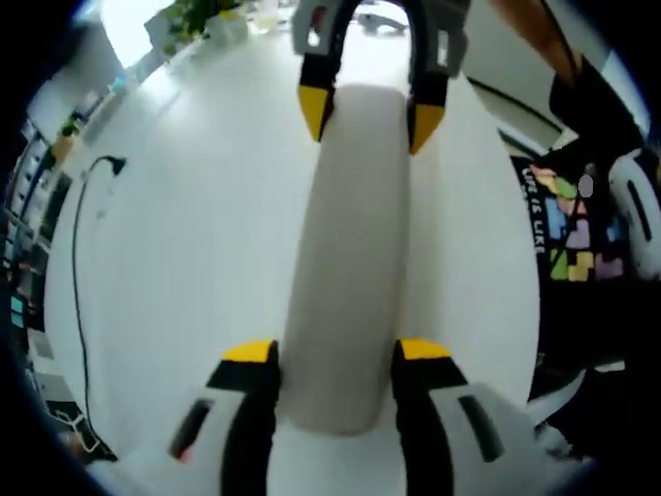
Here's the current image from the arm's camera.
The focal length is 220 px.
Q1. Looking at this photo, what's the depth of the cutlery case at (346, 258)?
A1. 100 mm

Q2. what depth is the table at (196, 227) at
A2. 166 mm

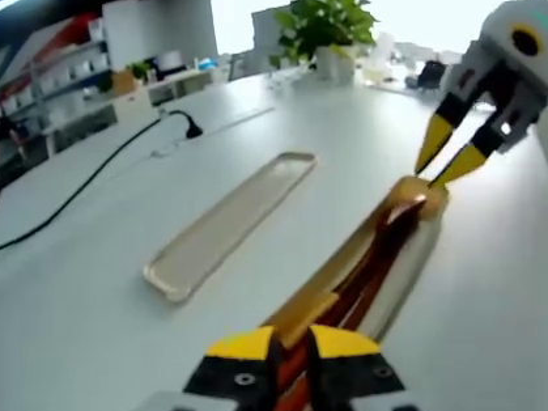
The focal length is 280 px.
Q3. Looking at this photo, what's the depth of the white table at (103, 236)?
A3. 267 mm

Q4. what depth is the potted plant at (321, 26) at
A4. 793 mm

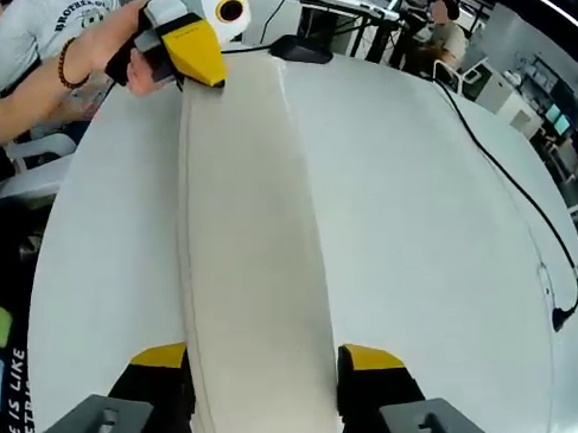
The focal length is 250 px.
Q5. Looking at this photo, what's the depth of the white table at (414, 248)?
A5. 188 mm

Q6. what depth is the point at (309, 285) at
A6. 92 mm

